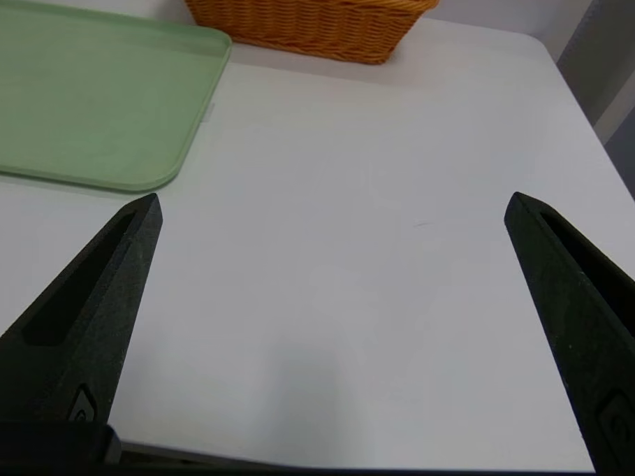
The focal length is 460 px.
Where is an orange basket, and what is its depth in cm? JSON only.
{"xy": [303, 8], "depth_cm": 46.7}
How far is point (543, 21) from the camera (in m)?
0.623
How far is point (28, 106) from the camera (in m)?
0.402
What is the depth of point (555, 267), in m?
0.096
